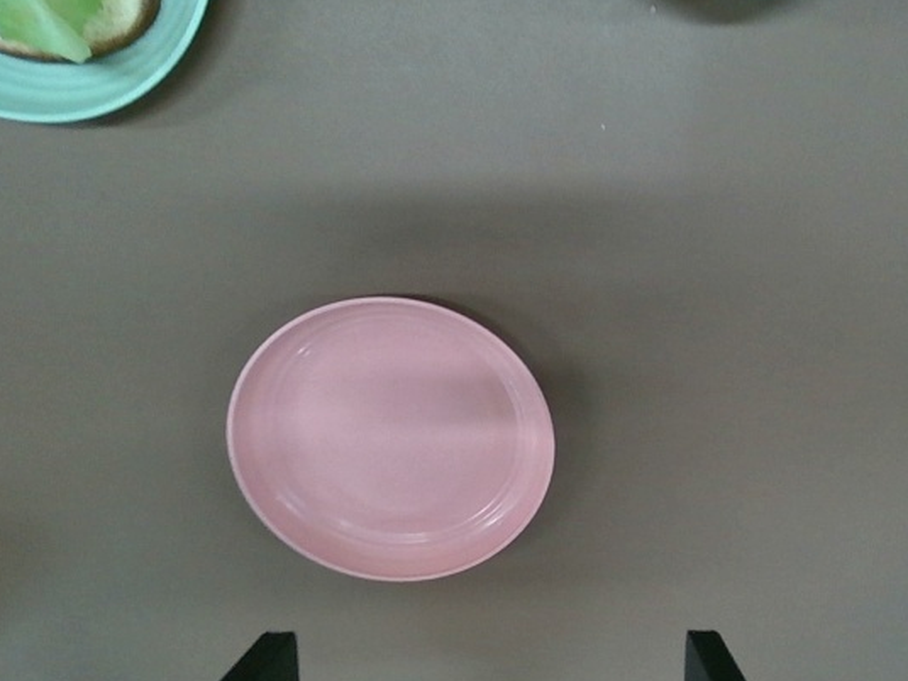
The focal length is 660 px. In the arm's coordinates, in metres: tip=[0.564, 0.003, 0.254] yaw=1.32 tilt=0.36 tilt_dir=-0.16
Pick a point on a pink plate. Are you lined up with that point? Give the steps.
Pink plate: at (388, 431)
Where the gripper would land: (500, 314)
Error right in the picture ≈ -0.074 m
Error up in the picture ≈ -0.073 m
Picture right, in the arm's axes = (cos(yaw), sin(yaw)) = (cos(1.32), sin(1.32)) = (0.248, 0.969)
Picture up, in the arm's axes = (-sin(yaw), cos(yaw)) = (-0.969, 0.248)
Move = error right · picture right + error up · picture up = -0.074 · (0.248, 0.969) + (-0.073) · (-0.969, 0.248) = (0.052, -0.090) m
Goal = tip + move = (0.564, 0.003) + (0.052, -0.090) = (0.616, -0.087) m
Distance to move = √(0.052² + (-0.090)²) = 0.104 m
Lined up (within 0.02 m)? 0.104 ≥ 0.02, so no
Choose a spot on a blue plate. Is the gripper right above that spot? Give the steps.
Blue plate: at (27, 92)
Where the gripper would land: (500, 314)
Error right in the picture ≈ -0.229 m
Error up in the picture ≈ 0.128 m
Picture right, in the arm's axes = (cos(yaw), sin(yaw)) = (cos(1.32), sin(1.32)) = (0.248, 0.969)
Picture up, in the arm's axes = (-sin(yaw), cos(yaw)) = (-0.969, 0.248)
Move = error right · picture right + error up · picture up = -0.229 · (0.248, 0.969) + 0.128 · (-0.969, 0.248) = (-0.181, -0.190) m
Goal = tip + move = (0.564, 0.003) + (-0.181, -0.190) = (0.383, -0.187) m
Distance to move = √((-0.181)² + (-0.190)²) = 0.262 m
Lined up (within 0.02 m)? 0.262 ≥ 0.02, so no
